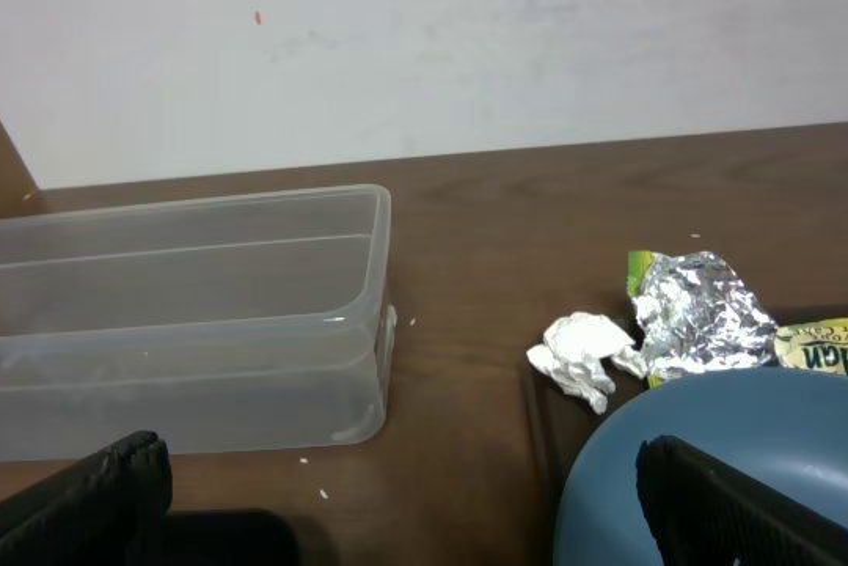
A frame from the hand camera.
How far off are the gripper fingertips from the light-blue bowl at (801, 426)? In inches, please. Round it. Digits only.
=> 9
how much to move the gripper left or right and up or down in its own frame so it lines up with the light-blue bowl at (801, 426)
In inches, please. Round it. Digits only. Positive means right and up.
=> (7, -3)
